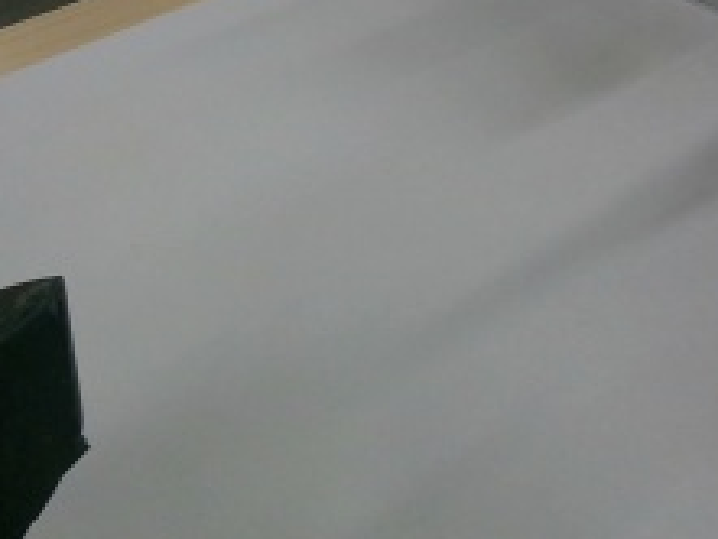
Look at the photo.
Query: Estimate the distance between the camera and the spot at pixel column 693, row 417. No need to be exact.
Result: 22 cm
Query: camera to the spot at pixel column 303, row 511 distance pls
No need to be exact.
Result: 20 cm
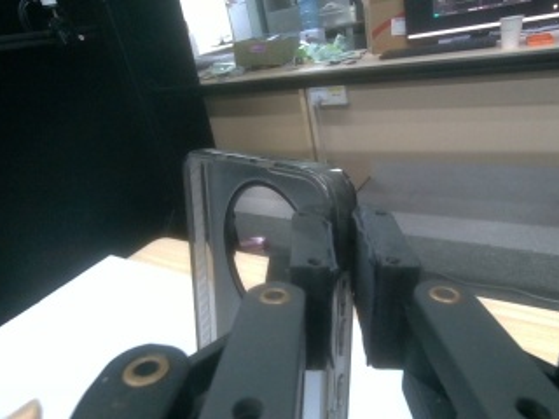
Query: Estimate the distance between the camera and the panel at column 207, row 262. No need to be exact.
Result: 18 cm
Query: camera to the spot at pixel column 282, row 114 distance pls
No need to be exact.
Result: 182 cm
